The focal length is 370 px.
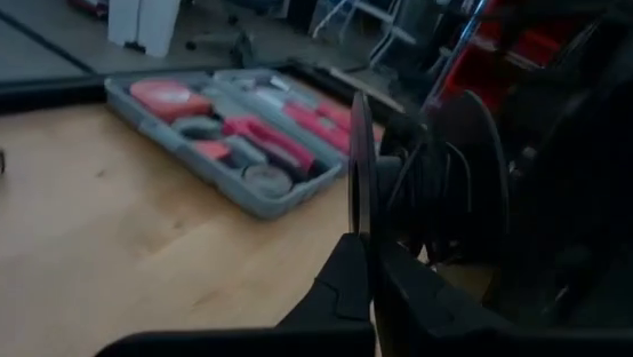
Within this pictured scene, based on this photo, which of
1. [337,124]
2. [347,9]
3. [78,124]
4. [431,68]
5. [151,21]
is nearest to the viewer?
[78,124]

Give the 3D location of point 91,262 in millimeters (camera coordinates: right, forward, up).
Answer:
(-125, 211, -47)

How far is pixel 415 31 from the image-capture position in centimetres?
313.2

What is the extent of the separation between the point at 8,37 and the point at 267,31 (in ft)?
6.77

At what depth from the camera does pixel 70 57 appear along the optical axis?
2.05 m

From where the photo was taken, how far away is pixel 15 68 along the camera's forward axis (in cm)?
177.7

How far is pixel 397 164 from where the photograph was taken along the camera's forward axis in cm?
12.7

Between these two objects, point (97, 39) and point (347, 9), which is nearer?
point (97, 39)

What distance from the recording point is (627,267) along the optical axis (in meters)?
0.12

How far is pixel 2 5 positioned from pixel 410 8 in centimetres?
283.7

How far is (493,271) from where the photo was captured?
108 mm

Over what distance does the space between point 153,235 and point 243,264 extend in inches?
2.38

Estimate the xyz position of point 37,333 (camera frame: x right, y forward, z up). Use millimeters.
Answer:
(-126, 172, -70)

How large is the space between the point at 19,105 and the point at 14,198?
103mm

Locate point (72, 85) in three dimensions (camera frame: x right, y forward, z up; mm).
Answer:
(-205, 324, 78)

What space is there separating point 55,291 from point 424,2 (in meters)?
3.51

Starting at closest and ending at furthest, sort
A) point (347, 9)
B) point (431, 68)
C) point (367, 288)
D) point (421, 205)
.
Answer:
point (367, 288) → point (421, 205) → point (431, 68) → point (347, 9)

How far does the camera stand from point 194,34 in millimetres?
3063

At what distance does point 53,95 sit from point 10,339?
0.705ft

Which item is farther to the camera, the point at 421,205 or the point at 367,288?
the point at 421,205

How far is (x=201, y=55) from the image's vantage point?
274.0cm

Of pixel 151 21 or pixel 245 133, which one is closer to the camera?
pixel 245 133

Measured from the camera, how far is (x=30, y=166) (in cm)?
25.4
